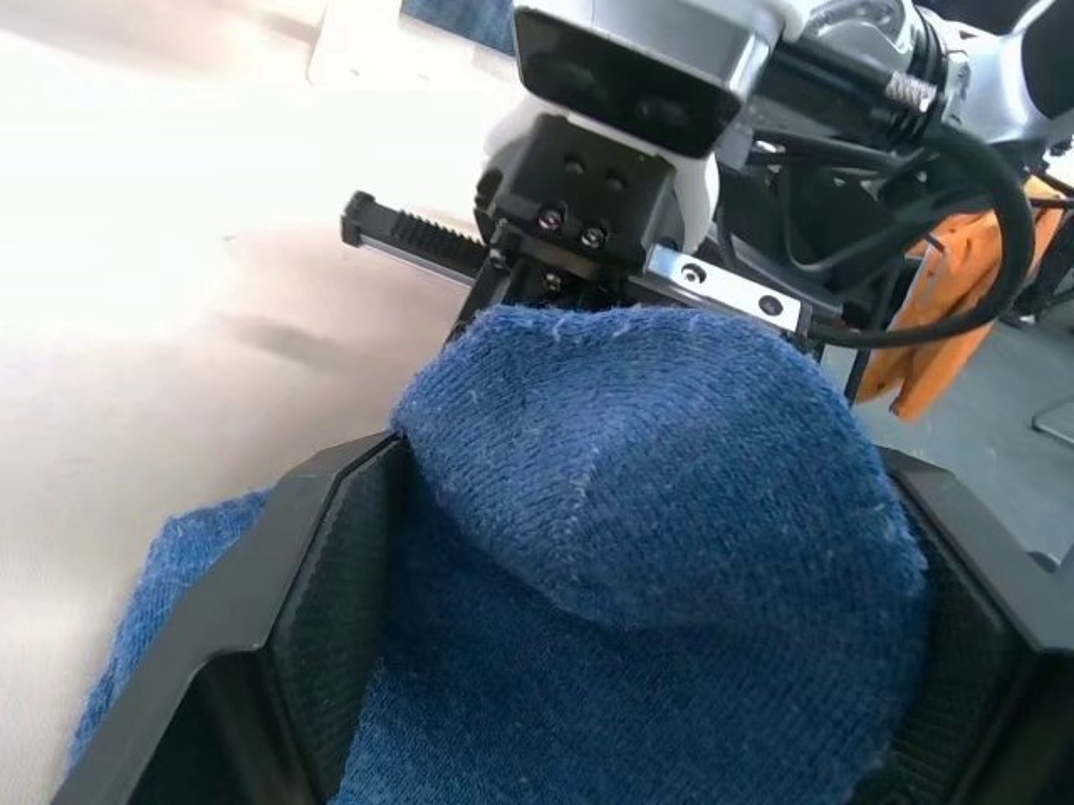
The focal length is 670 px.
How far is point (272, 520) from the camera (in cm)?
7.2
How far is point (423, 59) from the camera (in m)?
0.392
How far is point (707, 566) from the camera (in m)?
0.071
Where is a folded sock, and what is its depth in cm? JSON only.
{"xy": [640, 505], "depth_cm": 7.4}
